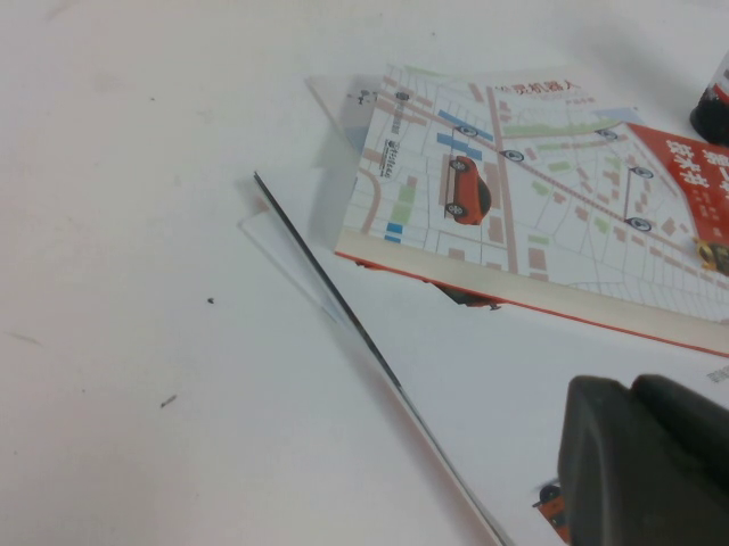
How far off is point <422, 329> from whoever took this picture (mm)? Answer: 306 millimeters
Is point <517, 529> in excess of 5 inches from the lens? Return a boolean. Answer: true
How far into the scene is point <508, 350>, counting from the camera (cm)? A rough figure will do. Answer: 31 centimeters
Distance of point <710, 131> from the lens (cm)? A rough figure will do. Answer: 47 centimeters
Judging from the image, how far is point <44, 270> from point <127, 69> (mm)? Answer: 167 millimeters
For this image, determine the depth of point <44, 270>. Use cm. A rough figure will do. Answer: 31 centimeters
